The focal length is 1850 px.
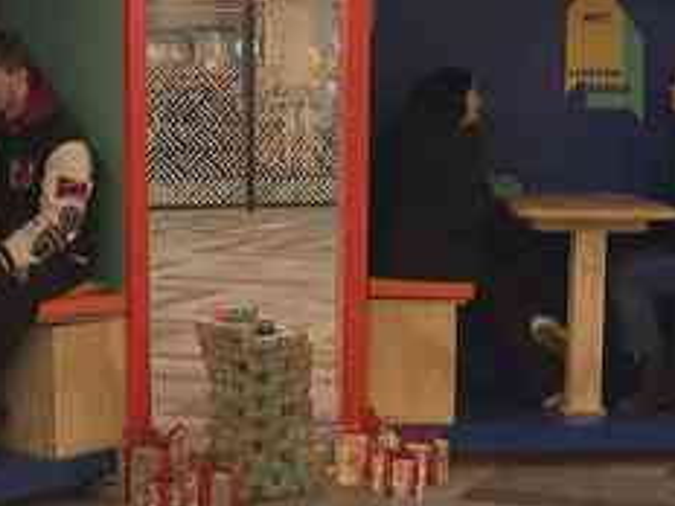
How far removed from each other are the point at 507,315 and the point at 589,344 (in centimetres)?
47

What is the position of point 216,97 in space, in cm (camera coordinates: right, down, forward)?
(-103, -134, 1595)

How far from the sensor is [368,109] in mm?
6151

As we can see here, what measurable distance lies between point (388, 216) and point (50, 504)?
1.53 meters

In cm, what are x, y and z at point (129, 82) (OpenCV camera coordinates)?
(-64, -53, 575)

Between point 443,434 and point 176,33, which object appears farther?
point 176,33

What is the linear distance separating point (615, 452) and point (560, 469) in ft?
0.89

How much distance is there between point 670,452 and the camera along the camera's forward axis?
633cm

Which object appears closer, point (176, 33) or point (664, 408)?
point (664, 408)

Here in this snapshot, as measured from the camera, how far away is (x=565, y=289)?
699 cm

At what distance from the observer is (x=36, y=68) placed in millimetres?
5824

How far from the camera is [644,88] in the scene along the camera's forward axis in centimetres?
696

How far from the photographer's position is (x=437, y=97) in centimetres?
633

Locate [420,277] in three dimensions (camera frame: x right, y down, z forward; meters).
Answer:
(0.28, 0.08, 6.22)

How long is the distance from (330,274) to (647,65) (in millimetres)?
5022

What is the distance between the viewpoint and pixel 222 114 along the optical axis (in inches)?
630

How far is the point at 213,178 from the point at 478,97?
9.88 metres

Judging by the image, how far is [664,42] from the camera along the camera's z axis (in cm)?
692

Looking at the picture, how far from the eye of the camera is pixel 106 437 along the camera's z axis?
577cm

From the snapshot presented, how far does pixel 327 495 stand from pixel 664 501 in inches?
41.0
